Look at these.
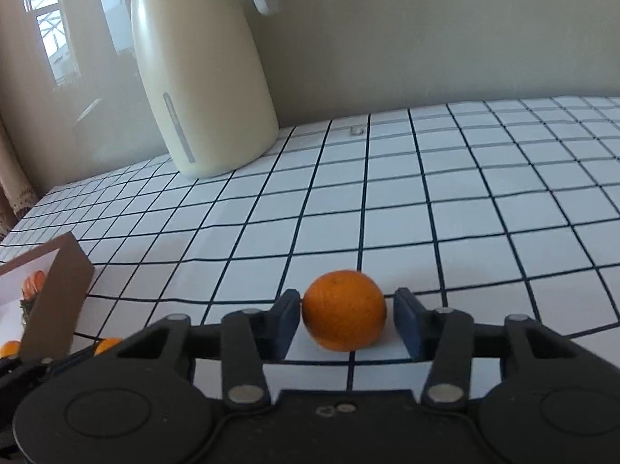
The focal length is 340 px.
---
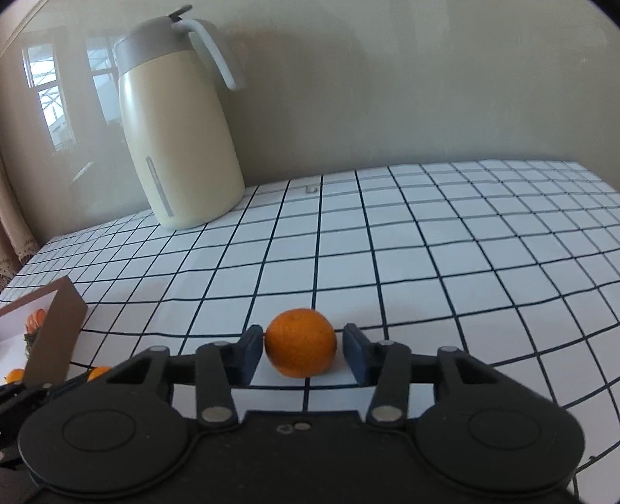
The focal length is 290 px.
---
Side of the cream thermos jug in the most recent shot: left.
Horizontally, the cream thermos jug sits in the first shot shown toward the left.
